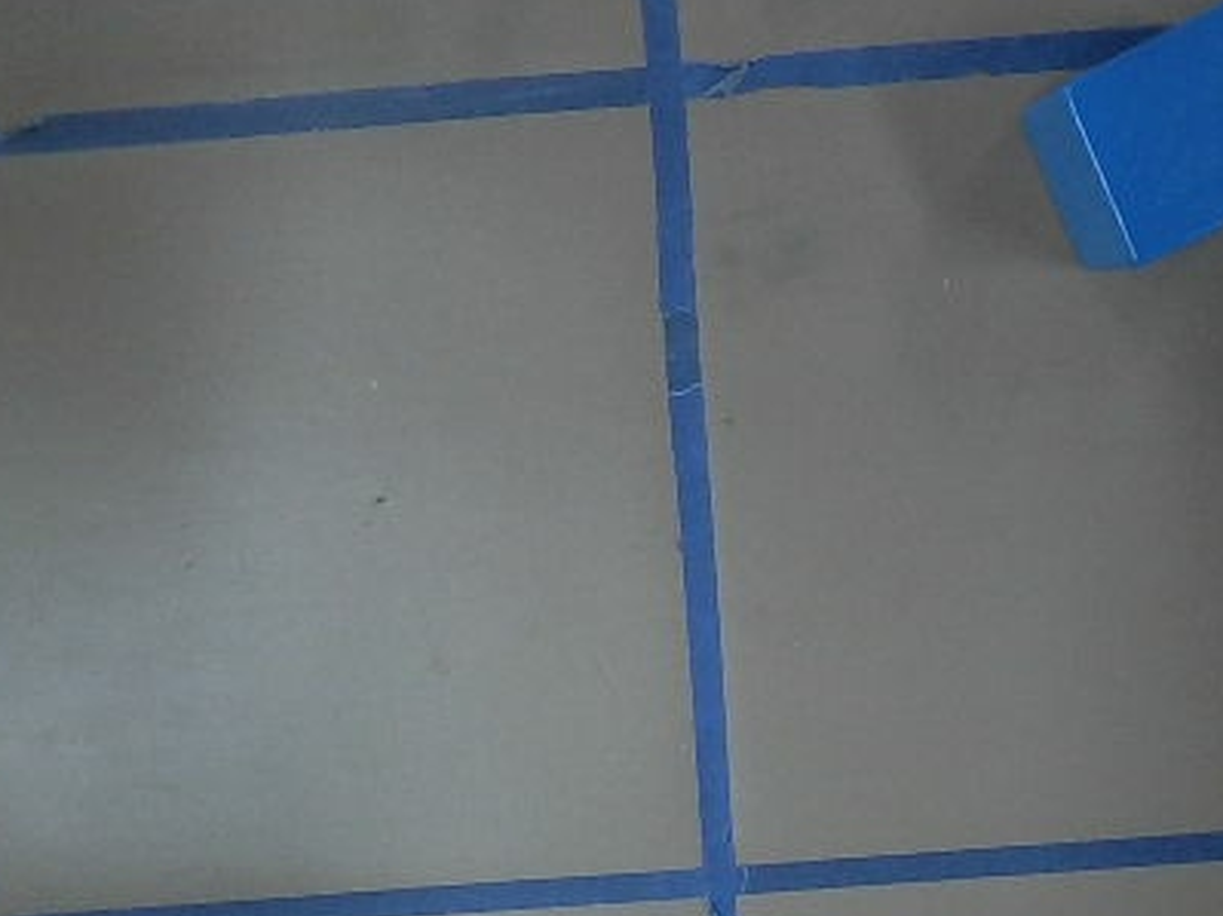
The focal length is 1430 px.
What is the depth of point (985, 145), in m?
0.40
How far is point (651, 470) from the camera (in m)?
0.42
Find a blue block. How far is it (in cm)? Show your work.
Pixel: (1163, 148)
Endpoints: (1125, 52), (1214, 230)
Apparent size = sqrt((1214 - 1125)**2 + (230 - 52)**2) = 199 px
Actual size ~ 4.9 cm
Depth = focal length * actual size / apparent size = 1430 * 4.9 / 199 = 35.2 cm
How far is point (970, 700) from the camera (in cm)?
44.1
